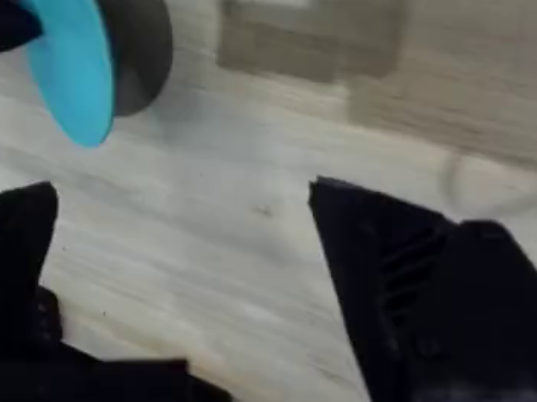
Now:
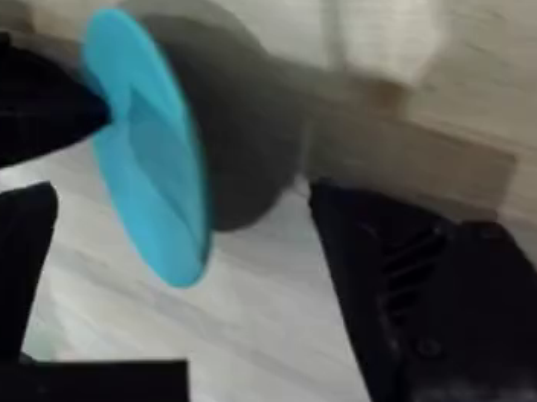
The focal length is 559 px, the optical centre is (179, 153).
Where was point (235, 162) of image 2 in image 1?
[135, 61]
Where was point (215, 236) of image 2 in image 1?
[123, 121]
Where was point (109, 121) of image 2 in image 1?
[42, 32]
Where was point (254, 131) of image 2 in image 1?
[147, 37]
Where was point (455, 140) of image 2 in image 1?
[270, 36]
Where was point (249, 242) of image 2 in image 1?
[146, 123]
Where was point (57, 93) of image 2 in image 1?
[3, 10]
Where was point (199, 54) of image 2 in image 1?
out of view
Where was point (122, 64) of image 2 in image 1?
out of view
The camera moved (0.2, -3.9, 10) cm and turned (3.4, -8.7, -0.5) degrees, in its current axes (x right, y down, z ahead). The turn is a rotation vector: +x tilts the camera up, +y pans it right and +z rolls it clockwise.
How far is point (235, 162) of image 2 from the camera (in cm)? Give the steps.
Same point in image 1: (135, 61)
Lens distortion: small
Without the rotation = (135, 61) rotated by (-3.4, 8.7, 0.5) degrees = (221, 95)
Shift in y = 95 - 162 = -67 px
Pixels from centre = 95 - 153 = -58 px
Depth = (focal length * move down - pixels from centre * move ahead) / shift = (559 * (-3.9) - (-58) * 10) / (-67) = (-2180.1 - (-580)) / (-67) = -1600.1 / (-67) = 23.9 cm
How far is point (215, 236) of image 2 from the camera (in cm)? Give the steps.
Same point in image 1: (123, 121)
Lens distortion: small
Without the rotation = (123, 121) rotated by (-3.4, 8.7, 0.5) degrees = (208, 154)
Shift in y = 154 - 236 = -82 px
Pixels from centre = 154 - 153 = 1 px
Depth = (focal length * move down - pixels from centre * move ahead) / shift = (559 * (-3.9) - 1 * 10) / (-82) = (-2180.1 - 10) / (-82) = -2190.1 / (-82) = 26.7 cm
